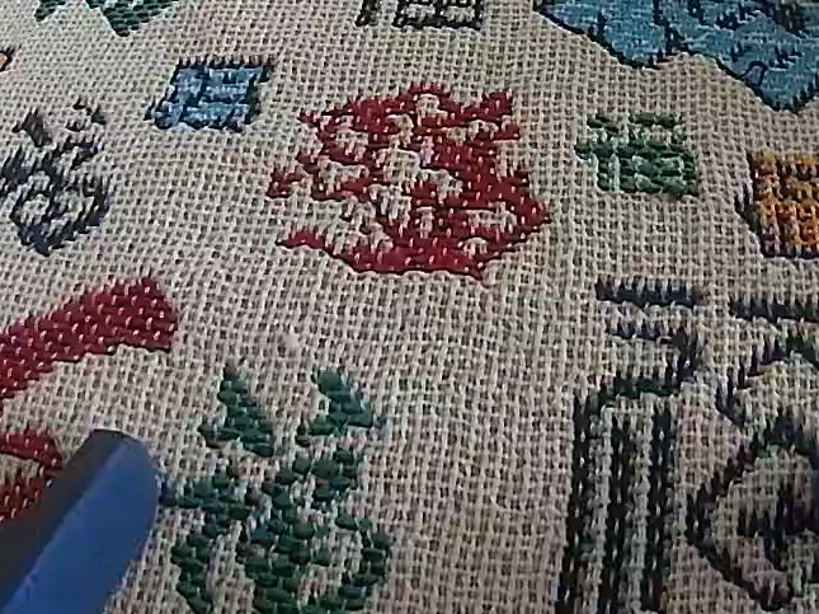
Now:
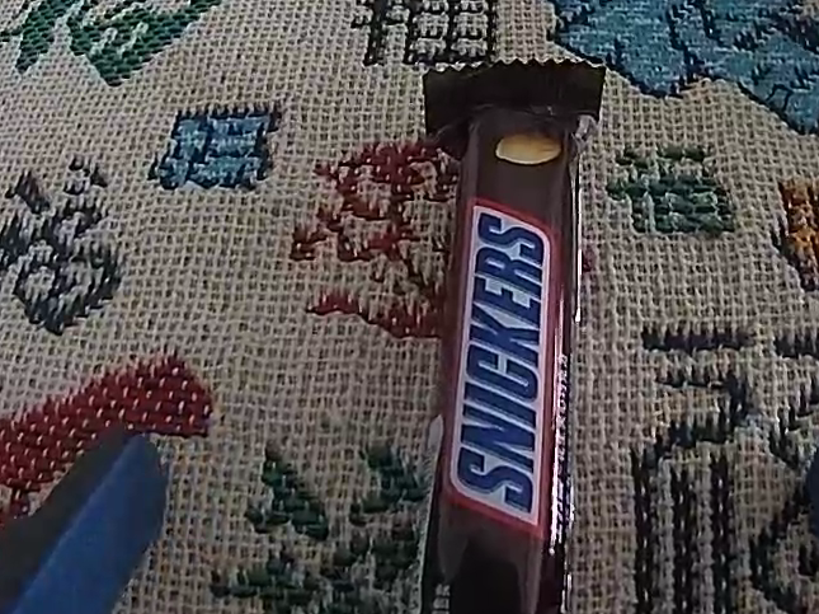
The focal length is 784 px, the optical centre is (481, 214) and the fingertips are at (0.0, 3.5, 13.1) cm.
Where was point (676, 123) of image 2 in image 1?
[650, 93]
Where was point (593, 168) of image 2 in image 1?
[563, 128]
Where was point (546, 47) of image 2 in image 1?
[531, 17]
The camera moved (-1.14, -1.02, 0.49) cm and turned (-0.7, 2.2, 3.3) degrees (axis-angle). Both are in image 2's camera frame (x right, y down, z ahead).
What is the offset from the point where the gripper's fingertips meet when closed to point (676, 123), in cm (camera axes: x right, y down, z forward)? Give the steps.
Match in image 1: (650, 93)
Lens distortion: small
Without the rotation = (650, 93) rotated by (0.7, -2.2, -3.3) degrees = (612, 75)
Shift in x = 612 - 676 = -64 px
Pixels from centre = 612 - 481 = 131 px
Depth = (focal length × move right - pixels from centre × move ahead) / shift = (784 × (-1.14) - 131 × 0.49) / (-64) = (-893.76 - 64.19) / (-64) = -957.95 / (-64) = 15.0 cm
Right of the camera = (x - centre x) × depth / focal length = (676 - 481) × 15.0 / 784 = 3.7 cm
Down from the camera = (y - centre y) × depth / focal length = (123 - 214) × 15.0 / 784 = -1.7 cm
From the fingertips = (right, down, depth) - fingertips = (3.7, -1.7, 15.0) - (0.0, 3.5, 13.1) = (3.7, -5.2, 1.9) cm
Between the fingers? no
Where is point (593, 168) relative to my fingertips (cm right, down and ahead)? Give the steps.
Match in image 1: (563, 128)
Lens distortion: small
Without the rotation = (563, 128) rotated by (0.7, -2.2, -3.3) degrees = (527, 115)
Shift in x = 527 - 593 = -66 px
Pixels from centre = 527 - 481 = 46 px
Depth = (focal length × move right - pixels from centre × move ahead) / shift = (784 × (-1.14) - 46 × 0.49) / (-66) = (-893.76 - 22.54) / (-66) = -916.3 / (-66) = 13.9 cm
Right of the camera = (x - centre x) × depth / focal length = (593 - 481) × 13.9 / 784 = 2.0 cm
Down from the camera = (y - centre y) × depth / focal length = (168 - 214) × 13.9 / 784 = -0.8 cm
From the fingertips = (right, down, depth) - fingertips = (2.0, -0.8, 13.9) - (0.0, 3.5, 13.1) = (2.0, -4.3, 0.8) cm
Between the fingers? no
